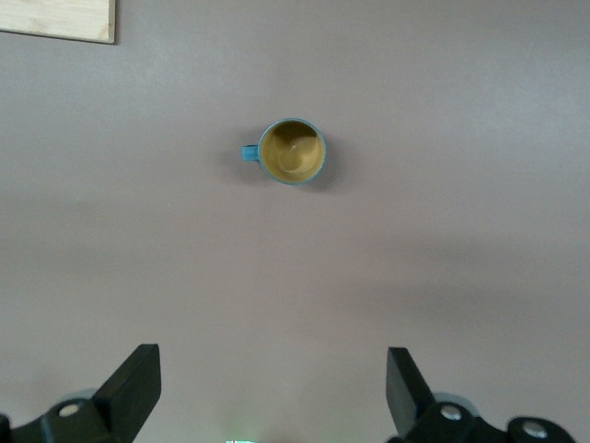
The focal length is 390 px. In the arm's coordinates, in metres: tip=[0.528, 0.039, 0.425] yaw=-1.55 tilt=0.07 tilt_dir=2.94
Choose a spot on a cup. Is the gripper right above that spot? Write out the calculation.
Cup: pixel (290, 152)
Where the gripper would land: (296, 202)
Offset right in the picture ≈ -0.008 m
Offset up in the picture ≈ 0.074 m
Picture right, in the arm's axes = (cos(yaw), sin(yaw)) = (cos(-1.55), sin(-1.55)) = (0.021, -1.000)
Picture up, in the arm's axes = (-sin(yaw), cos(yaw)) = (1.000, 0.021)
Move = offset right × picture right + offset up × picture up = -0.008 × (0.021, -1.000) + 0.074 × (1.000, 0.021) = (0.074, 0.010) m
Goal = tip + move = (0.528, 0.039) + (0.074, 0.010) = (0.602, 0.049) m
Distance to move = √(0.074² + 0.010²) = 0.075 m
Lined up (within 0.02 m)? 0.075 ≥ 0.02, so no
